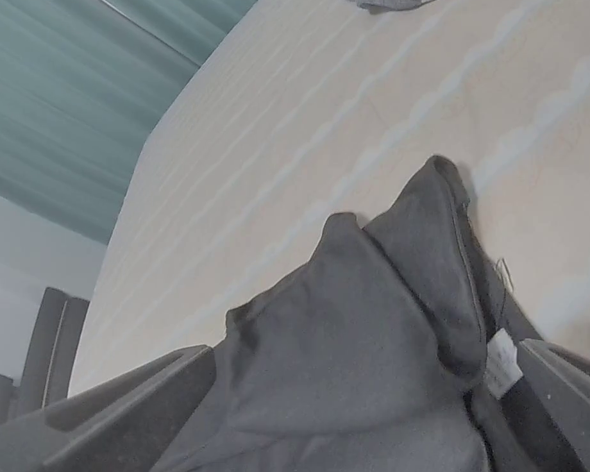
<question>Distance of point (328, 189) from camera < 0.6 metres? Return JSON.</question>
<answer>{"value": true}</answer>
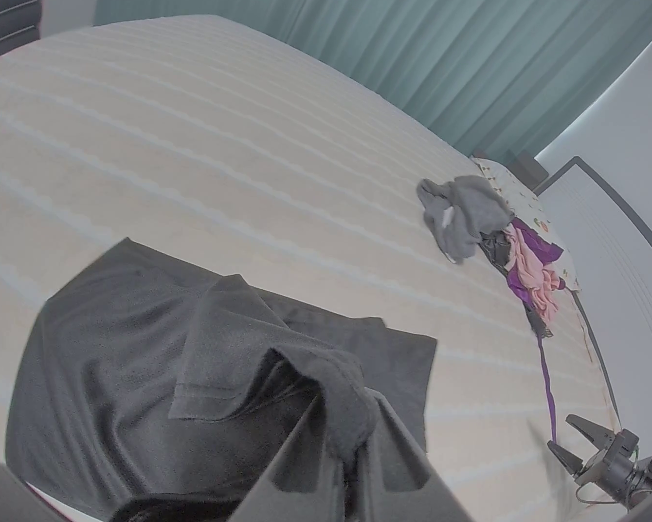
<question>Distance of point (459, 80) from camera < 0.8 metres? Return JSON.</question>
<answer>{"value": false}</answer>
